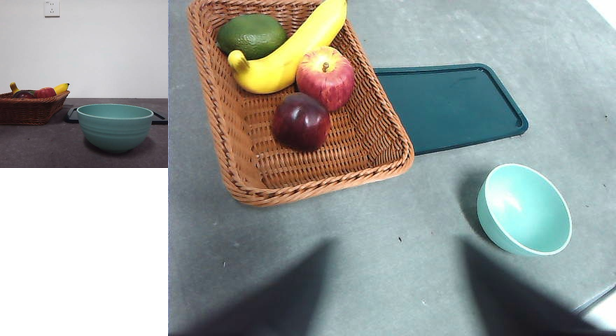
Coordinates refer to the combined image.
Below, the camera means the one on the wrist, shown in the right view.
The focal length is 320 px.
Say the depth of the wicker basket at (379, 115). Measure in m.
0.396 metres.
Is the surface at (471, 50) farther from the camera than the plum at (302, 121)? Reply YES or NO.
YES
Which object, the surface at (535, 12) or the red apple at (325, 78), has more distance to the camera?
That's the surface at (535, 12).
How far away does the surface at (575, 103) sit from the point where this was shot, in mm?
The camera is 651 millimetres from the surface at (575, 103).
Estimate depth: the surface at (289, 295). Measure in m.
I'd estimate 0.081 metres.
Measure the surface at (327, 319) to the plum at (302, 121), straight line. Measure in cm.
Close to 19.8 centimetres.
